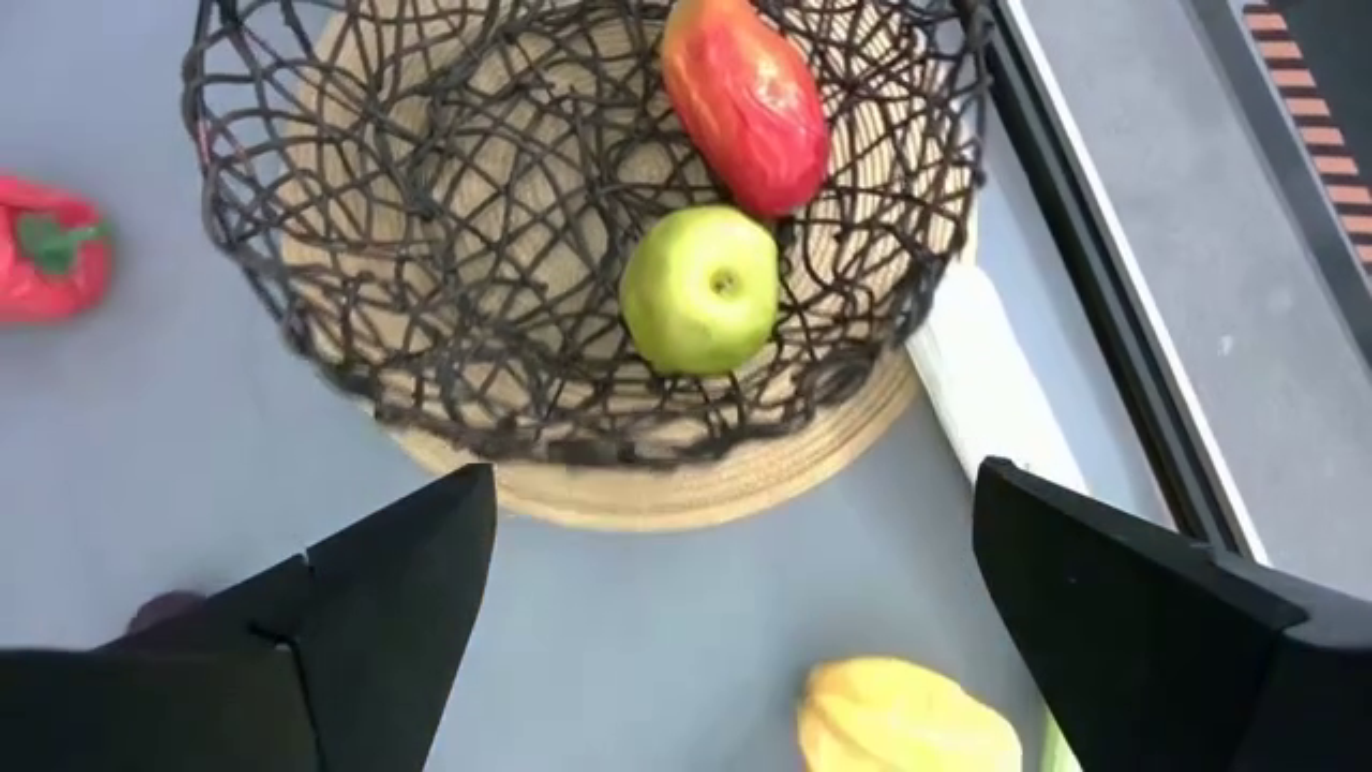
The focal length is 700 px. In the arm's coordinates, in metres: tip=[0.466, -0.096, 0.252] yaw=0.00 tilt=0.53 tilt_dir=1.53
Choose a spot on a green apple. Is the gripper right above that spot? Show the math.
Green apple: pixel (702, 275)
Going straight down, the gripper lands at: (689, 500)
Error right in the image ≈ 0.002 m
Error up in the image ≈ 0.091 m
Image right, in the arm's axes = (cos(yaw), sin(yaw)) = (cos(0.00), sin(0.00)) = (1.000, 0.000)
Image up, in the arm's axes = (-sin(yaw), cos(yaw)) = (0.000, 1.000)
Move = error right × image right + error up × image up = 0.002 × (1.000, 0.000) + 0.091 × (0.000, 1.000) = (0.002, 0.091) m
Goal = tip + move = (0.466, -0.096) + (0.002, 0.091) = (0.468, -0.005) m
Distance to move = √(0.002² + 0.091²) = 0.091 m
Lined up (within 0.02 m)? 0.091 ≥ 0.02, so no
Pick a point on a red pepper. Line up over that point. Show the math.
Red pepper: pixel (54, 234)
Going straight down, the gripper lands at: (689, 500)
Error right in the image ≈ -0.288 m
Error up in the image ≈ 0.116 m
Image right, in the arm's axes = (cos(yaw), sin(yaw)) = (cos(0.00), sin(0.00)) = (1.000, 0.000)
Image up, in the arm's axes = (-sin(yaw), cos(yaw)) = (0.000, 1.000)
Move = error right × image right + error up × image up = -0.288 × (1.000, 0.000) + 0.116 × (0.000, 1.000) = (-0.288, 0.116) m
Goal = tip + move = (0.466, -0.096) + (-0.288, 0.116) = (0.178, 0.020) m
Distance to move = √((-0.288)² + 0.116²) = 0.310 m
Lined up before moving (within 0.02 m)? 0.310 ≥ 0.02, so no
